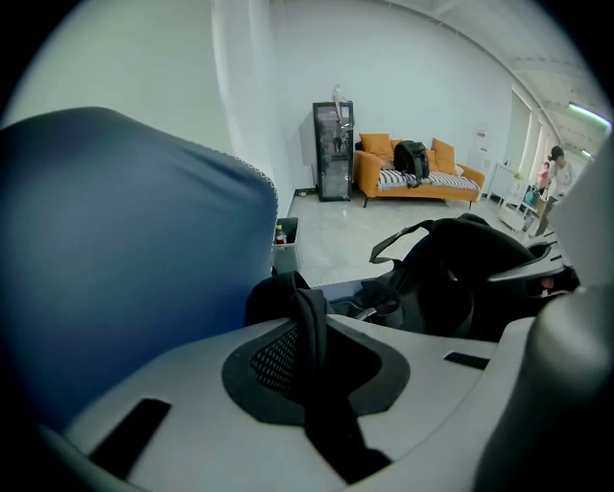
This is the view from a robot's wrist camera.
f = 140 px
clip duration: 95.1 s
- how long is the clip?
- 95.1 seconds
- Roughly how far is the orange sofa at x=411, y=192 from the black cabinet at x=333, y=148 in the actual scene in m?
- 0.90 m.
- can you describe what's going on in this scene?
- it's a fisheye view of a bright room with pale walls and a light floor. a dark blue surface and pale panels with black straps fill the foreground, with black bags or gear just beyond them. further back there's seating and a dark cabinet by the wall, and people are off to the right.
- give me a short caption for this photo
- a wide fisheye view of a bright room with black gear up close and furniture along the far wall.
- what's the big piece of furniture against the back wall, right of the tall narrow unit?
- an orange sofa
